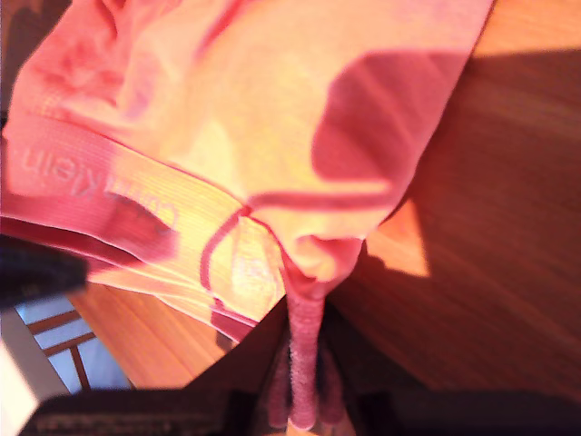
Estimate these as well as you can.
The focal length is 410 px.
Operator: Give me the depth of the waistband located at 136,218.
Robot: I'd estimate 16.3 cm.
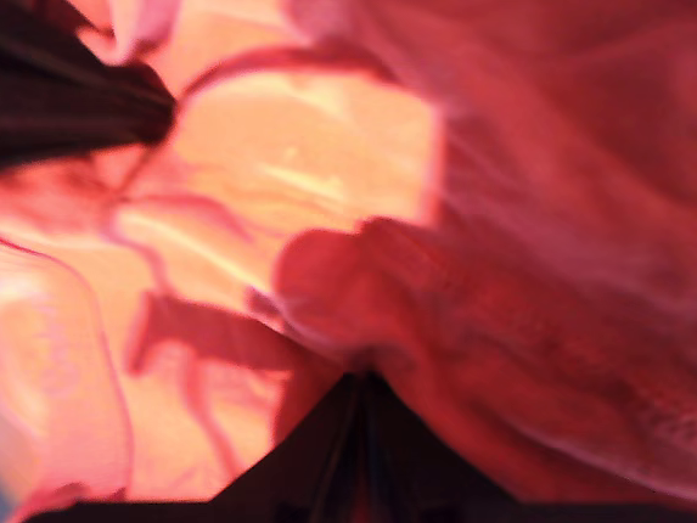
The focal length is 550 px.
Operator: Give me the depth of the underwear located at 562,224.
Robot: I'd estimate 9.9 cm.
